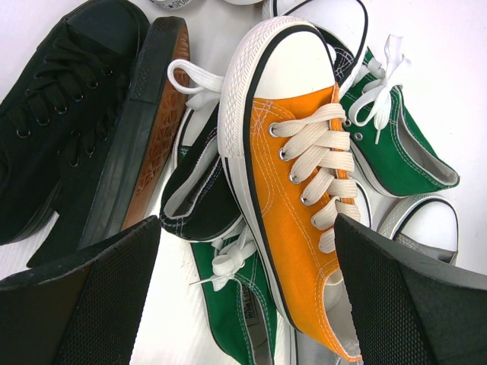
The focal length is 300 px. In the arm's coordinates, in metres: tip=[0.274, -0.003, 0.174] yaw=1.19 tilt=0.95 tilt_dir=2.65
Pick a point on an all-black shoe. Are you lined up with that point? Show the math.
All-black shoe: at (68, 134)
Spot straight below the gripper: (229, 215)
Gap right in the picture ≈ -0.130 m
Gap up in the picture ≈ 0.067 m
Picture right, in the arm's axes = (cos(yaw), sin(yaw)) = (cos(1.19), sin(1.19)) = (0.372, 0.928)
Picture up, in the arm's axes = (-sin(yaw), cos(yaw)) = (-0.928, 0.372)
Move = gap right × picture right + gap up × picture up = -0.130 × (0.372, 0.928) + 0.067 × (-0.928, 0.372) = (-0.111, -0.096) m
New position = tip + move = (0.274, -0.003) + (-0.111, -0.096) = (0.163, -0.099) m
Length of the move = √((-0.111)² + (-0.096)²) = 0.147 m
Lined up (within 0.02 m)? 0.147 ≥ 0.02, so no
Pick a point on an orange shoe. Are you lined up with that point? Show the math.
Orange shoe: at (297, 190)
Spot straight below the gripper: (229, 215)
Gap right in the picture ≈ 0.041 m
Gap up in the picture ≈ 0.018 m
Picture right, in the arm's axes = (cos(yaw), sin(yaw)) = (cos(1.19), sin(1.19)) = (0.372, 0.928)
Picture up, in the arm's axes = (-sin(yaw), cos(yaw)) = (-0.928, 0.372)
Move = gap right × picture right + gap up × picture up = 0.041 × (0.372, 0.928) + 0.018 × (-0.928, 0.372) = (-0.001, 0.045) m
New position = tip + move = (0.274, -0.003) + (-0.001, 0.045) = (0.273, 0.042) m
Length of the move = √((-0.001)² + 0.045²) = 0.045 m
Lined up (within 0.02 m)? 0.045 ≥ 0.02, so no
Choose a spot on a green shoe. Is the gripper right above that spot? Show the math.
Green shoe: at (236, 304)
Spot straight below the gripper: (229, 215)
Gap right in the picture ≈ 0.011 m
Gap up in the picture ≈ -0.081 m
Picture right, in the arm's axes = (cos(yaw), sin(yaw)) = (cos(1.19), sin(1.19)) = (0.372, 0.928)
Picture up, in the arm's axes = (-sin(yaw), cos(yaw)) = (-0.928, 0.372)
Move = gap right × picture right + gap up × picture up = 0.011 × (0.372, 0.928) + (-0.081) × (-0.928, 0.372) = (0.079, -0.020) m
New position = tip + move = (0.274, -0.003) + (0.079, -0.020) = (0.353, -0.023) m
Length of the move = √(0.079² + (-0.020)²) = 0.081 m
Lined up (within 0.02 m)? 0.081 ≥ 0.02, so no
